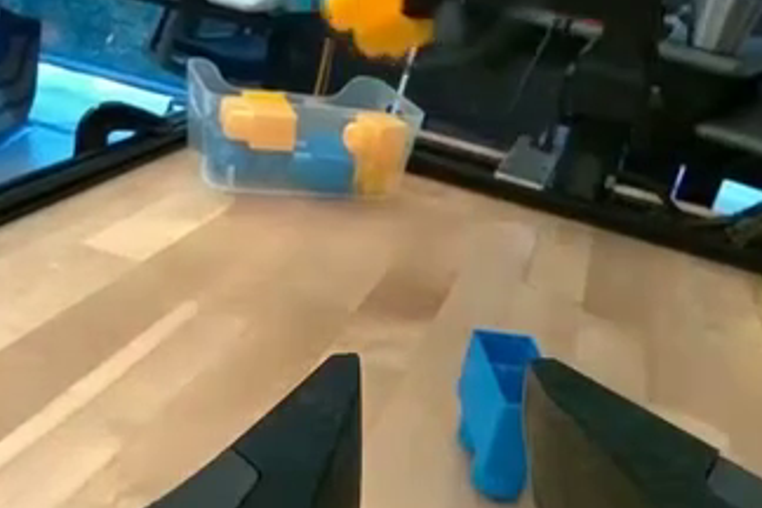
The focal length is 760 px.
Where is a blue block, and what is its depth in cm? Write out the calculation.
Position in the image: (502, 351)
Endpoints: (485, 494), (503, 332)
Span in pixels = sqrt((503 - 485)^2 + (494 - 332)^2) = 163 px
True span: about 8.0 cm
Depth = focal length * true span / span in pixels = 760 * 8.0 / 163 = 37.3 cm
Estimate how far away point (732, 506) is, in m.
0.064
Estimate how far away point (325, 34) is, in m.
2.464
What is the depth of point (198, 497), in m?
0.065
